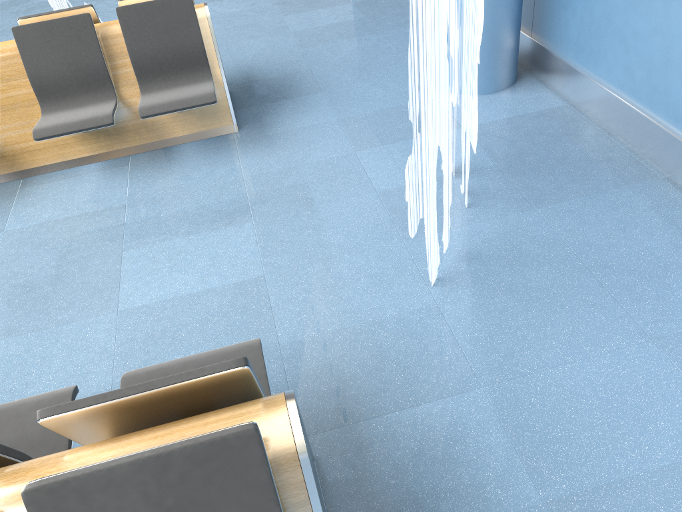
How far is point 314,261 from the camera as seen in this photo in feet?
9.93

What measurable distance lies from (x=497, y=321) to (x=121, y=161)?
9.29 ft

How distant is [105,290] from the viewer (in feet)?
9.98

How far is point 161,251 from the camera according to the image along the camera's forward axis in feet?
10.7

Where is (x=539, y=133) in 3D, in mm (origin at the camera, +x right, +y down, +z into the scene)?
(1257, -773, 3735)

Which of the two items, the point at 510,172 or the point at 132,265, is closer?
the point at 132,265

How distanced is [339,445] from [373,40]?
4.06 meters

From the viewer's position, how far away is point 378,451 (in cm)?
216

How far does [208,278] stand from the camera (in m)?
3.02

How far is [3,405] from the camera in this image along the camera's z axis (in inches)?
79.3

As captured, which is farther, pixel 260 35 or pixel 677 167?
pixel 260 35

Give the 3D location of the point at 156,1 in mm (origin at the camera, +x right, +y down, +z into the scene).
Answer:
(-1196, -1649, 3823)

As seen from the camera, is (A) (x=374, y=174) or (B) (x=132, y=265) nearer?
(B) (x=132, y=265)

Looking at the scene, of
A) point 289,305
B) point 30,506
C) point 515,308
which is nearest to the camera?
point 30,506

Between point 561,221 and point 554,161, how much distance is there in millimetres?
577

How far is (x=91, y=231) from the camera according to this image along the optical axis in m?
3.47

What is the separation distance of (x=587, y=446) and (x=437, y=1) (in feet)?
5.40

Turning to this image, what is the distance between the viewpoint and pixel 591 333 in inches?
97.2

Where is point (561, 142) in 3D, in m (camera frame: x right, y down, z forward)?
(1.36, -0.70, 3.63)

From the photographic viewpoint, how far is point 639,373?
229cm

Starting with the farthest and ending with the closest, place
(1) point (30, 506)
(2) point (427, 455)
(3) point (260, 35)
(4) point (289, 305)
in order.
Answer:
1. (3) point (260, 35)
2. (4) point (289, 305)
3. (2) point (427, 455)
4. (1) point (30, 506)

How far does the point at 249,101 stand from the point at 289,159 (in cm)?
102

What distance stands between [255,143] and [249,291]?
59.1 inches
